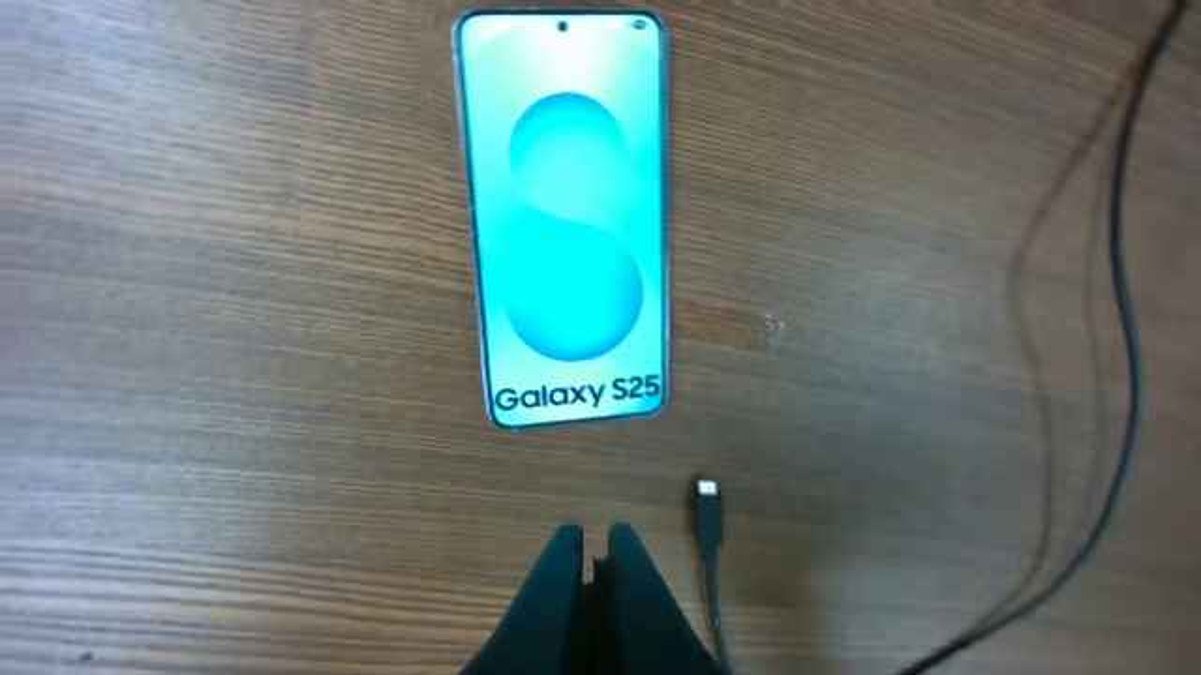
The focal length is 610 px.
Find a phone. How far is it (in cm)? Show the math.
Pixel: (560, 68)
Opposite edges: (472, 218), (665, 216)
Size in pixels = √((665 - 472)² + (218 - 216)²) = 193 px
Real size ≈ 6.9 cm
Distance = focal length · real size / size in pixels = 610 · 6.9 / 193 = 21.8 cm
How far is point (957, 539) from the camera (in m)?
0.303
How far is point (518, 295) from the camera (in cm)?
21.9
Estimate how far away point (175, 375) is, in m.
0.210
